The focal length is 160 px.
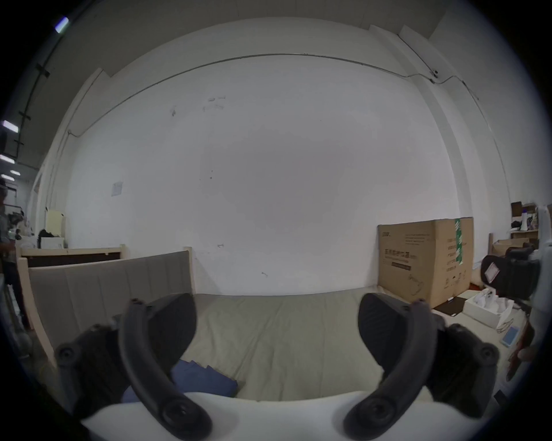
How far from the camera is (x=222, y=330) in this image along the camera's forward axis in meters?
0.642

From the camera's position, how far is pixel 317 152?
1234 millimetres

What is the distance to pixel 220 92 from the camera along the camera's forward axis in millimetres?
1327

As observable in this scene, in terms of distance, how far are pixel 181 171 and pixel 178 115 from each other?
733mm

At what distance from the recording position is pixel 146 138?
132.0cm

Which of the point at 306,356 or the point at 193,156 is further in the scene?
the point at 193,156

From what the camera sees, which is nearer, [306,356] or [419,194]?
[306,356]

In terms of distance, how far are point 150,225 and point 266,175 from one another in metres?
1.162

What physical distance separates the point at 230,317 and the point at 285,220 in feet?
2.483

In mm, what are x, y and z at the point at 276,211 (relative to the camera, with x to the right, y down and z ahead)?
(1, -71, 1208)

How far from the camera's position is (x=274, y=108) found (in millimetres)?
1282

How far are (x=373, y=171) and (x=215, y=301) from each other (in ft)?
5.299

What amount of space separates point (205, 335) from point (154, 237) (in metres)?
1.077

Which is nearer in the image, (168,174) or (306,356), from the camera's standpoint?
(306,356)

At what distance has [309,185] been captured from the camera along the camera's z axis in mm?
1216

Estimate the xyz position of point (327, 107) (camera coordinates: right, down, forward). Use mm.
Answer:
(487, -1081, 1264)

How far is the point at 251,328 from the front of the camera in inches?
26.83

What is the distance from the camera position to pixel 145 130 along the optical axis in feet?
4.371

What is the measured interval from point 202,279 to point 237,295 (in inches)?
12.30

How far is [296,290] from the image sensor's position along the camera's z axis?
3.788 ft

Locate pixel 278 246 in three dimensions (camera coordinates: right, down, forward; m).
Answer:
(0.018, 0.187, 1.187)
